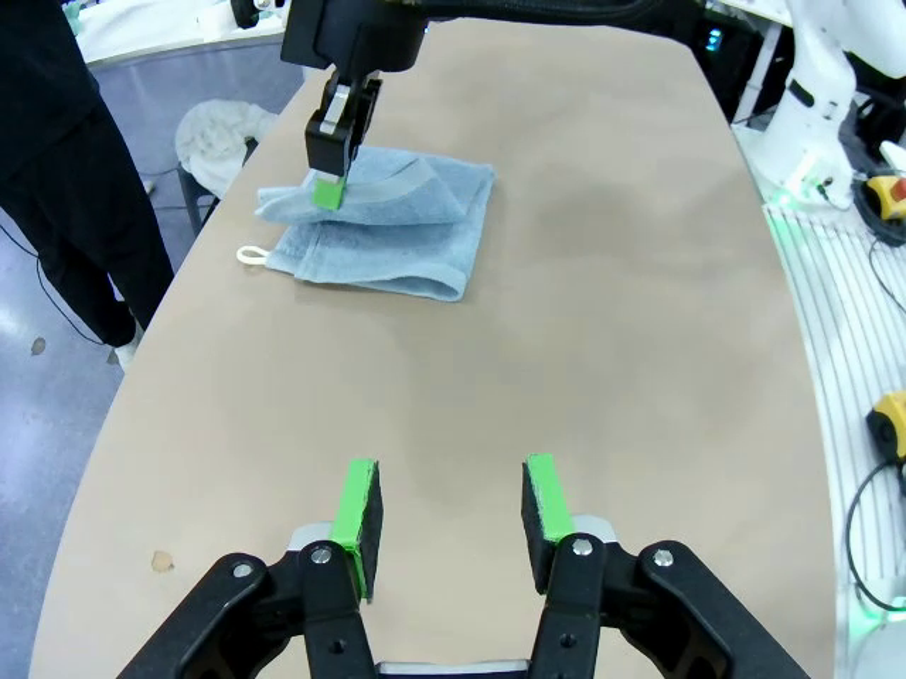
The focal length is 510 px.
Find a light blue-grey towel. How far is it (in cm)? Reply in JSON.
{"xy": [404, 232], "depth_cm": 46.6}
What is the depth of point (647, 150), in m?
0.55
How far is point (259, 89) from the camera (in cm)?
231.5
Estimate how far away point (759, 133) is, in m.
0.80
